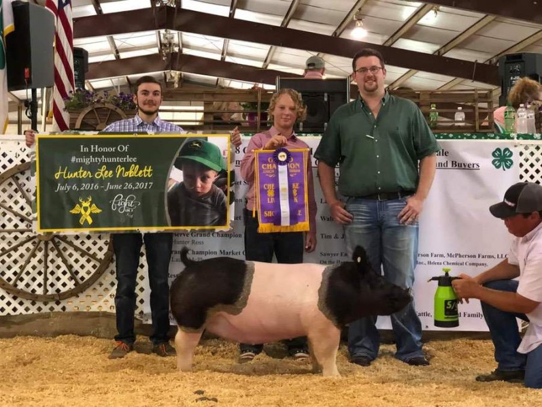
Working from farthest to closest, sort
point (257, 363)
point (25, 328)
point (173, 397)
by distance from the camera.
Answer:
1. point (25, 328)
2. point (257, 363)
3. point (173, 397)

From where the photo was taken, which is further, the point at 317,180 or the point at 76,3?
the point at 76,3

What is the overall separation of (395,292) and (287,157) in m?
1.13

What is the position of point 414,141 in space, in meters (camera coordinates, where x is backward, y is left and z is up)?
(-3.82, -0.91, 0.39)

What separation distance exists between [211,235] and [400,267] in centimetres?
141

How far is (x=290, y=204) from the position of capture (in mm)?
3934

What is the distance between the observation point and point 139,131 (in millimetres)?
4144

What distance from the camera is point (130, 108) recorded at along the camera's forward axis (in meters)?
5.18

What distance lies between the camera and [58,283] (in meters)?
4.45

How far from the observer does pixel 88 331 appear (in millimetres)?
4480

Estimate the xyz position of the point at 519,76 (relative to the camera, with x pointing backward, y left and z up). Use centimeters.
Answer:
(-743, -306, 156)

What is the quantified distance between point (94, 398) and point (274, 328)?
40.8 inches

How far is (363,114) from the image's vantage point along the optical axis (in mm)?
3828

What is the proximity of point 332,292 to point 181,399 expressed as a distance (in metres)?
1.02

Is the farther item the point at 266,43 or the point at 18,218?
the point at 266,43

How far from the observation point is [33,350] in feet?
13.3

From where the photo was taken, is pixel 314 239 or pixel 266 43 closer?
pixel 314 239

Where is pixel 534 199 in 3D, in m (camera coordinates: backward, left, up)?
(-3.00, -1.31, 0.02)

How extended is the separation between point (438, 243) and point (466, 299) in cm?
120

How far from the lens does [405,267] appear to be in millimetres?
3747

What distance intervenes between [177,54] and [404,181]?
15.5 metres

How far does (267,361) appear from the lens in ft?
12.6

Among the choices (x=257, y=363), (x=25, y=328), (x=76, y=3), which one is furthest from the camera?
(x=76, y=3)
